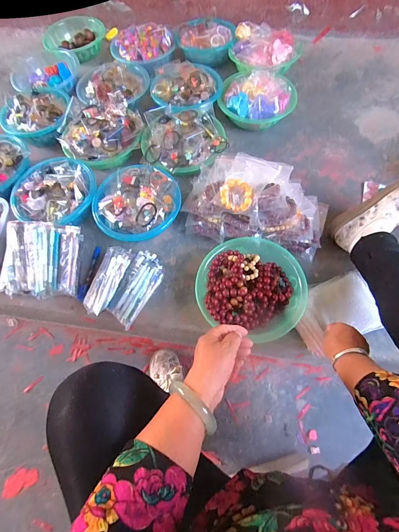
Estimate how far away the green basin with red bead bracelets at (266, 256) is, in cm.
64.8
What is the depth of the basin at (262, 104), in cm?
88.4
